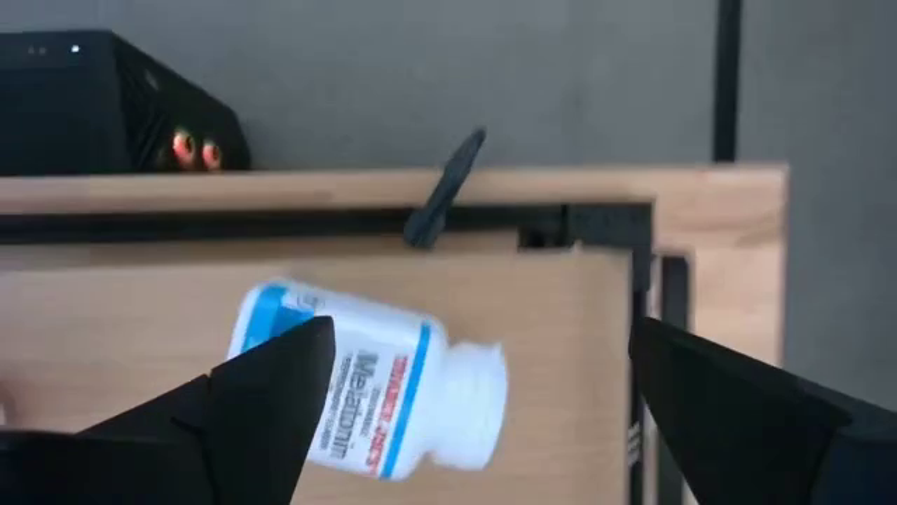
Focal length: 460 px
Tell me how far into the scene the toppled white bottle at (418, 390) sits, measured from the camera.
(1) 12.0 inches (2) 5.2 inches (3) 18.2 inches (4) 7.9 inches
2
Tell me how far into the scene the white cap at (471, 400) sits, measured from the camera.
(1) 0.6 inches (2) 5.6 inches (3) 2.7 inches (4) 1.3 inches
2
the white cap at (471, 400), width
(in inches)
0.8 inches
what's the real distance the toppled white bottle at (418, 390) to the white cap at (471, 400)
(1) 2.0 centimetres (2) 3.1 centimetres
1
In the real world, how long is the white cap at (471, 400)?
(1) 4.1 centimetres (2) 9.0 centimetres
1
